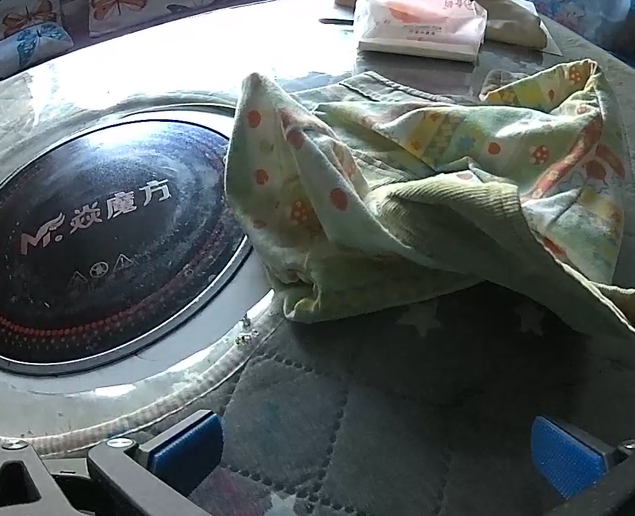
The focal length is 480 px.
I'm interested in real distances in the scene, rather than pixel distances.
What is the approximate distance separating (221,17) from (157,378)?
1.582 ft

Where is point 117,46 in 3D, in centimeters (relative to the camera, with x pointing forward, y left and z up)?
(50.5, 24.4, 25.4)

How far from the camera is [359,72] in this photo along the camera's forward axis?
42.5 cm

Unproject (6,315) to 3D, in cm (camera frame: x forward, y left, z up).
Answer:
(25.1, 19.3, -3.0)

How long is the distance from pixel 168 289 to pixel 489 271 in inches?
6.69

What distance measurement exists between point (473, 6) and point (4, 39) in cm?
161.5

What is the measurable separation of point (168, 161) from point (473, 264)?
0.245 metres

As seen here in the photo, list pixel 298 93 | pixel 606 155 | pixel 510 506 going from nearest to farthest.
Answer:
pixel 510 506, pixel 606 155, pixel 298 93

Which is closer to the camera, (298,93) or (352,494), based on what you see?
(352,494)

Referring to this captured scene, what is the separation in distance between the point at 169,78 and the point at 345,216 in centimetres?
32.4

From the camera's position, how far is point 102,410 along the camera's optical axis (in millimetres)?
209

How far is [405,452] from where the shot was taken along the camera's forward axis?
19.0 cm

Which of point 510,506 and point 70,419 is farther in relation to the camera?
point 70,419

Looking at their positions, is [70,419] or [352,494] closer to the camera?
[352,494]

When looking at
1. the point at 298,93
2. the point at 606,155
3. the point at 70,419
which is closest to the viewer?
the point at 70,419

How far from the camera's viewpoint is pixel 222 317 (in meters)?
0.244

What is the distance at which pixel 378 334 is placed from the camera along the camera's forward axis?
0.231 m

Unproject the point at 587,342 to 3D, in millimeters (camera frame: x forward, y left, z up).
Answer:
(222, -141, -43)

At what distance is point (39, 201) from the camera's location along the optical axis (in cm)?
32.0

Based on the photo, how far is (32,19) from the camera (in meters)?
1.346

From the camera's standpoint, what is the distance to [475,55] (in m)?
0.436

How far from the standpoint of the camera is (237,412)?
0.674ft

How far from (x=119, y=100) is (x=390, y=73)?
252 mm
